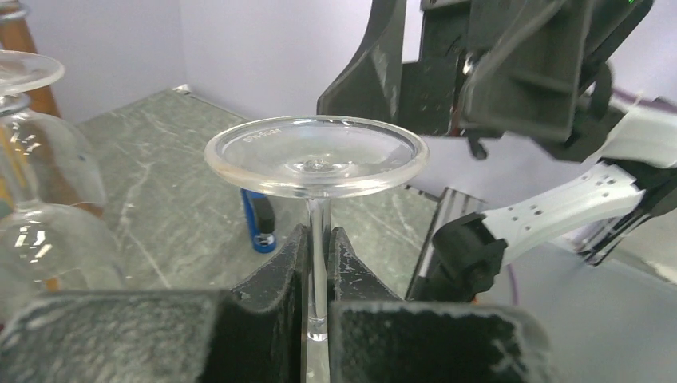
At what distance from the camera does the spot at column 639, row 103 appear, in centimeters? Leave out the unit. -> 34.2
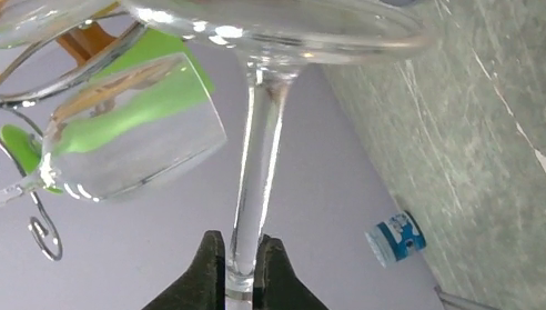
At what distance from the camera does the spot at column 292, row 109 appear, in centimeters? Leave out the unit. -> 86.6
